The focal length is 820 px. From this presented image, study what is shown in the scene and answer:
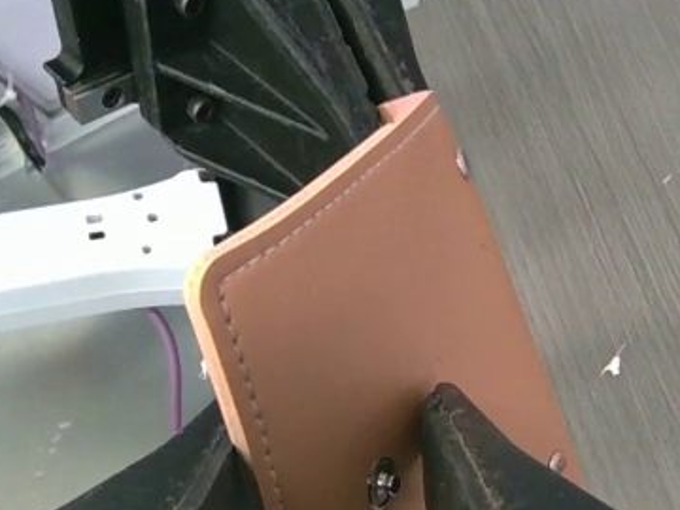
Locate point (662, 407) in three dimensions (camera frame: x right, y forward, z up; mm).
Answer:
(179, 445, -84)

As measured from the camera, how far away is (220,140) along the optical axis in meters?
0.208

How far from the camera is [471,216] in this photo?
0.164 meters

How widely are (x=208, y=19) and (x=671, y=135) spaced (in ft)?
1.292

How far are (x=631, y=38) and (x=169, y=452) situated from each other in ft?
1.696

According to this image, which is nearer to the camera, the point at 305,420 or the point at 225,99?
the point at 305,420

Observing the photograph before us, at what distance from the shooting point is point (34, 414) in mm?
633

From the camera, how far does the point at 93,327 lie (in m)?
0.643

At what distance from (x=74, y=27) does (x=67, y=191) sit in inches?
21.79

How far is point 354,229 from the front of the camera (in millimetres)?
132

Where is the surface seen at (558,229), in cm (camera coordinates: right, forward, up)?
(13.7, 51.2, 1.6)

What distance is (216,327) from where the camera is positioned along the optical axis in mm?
108

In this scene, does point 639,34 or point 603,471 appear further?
point 639,34

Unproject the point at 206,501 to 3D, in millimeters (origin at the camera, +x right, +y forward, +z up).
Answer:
(-15, 91, -28)

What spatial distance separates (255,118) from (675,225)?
35.7 centimetres

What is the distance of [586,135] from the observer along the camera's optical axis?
1.739 ft

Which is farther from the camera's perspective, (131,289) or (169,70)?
(131,289)

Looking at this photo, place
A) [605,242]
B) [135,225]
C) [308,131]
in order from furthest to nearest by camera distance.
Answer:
[605,242] > [135,225] > [308,131]

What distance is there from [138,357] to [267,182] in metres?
0.436

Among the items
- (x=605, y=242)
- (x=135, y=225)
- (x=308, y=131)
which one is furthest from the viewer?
(x=605, y=242)

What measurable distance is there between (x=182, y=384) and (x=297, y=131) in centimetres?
42.6

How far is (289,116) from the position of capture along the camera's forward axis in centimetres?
18.7

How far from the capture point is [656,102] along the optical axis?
1.700 ft
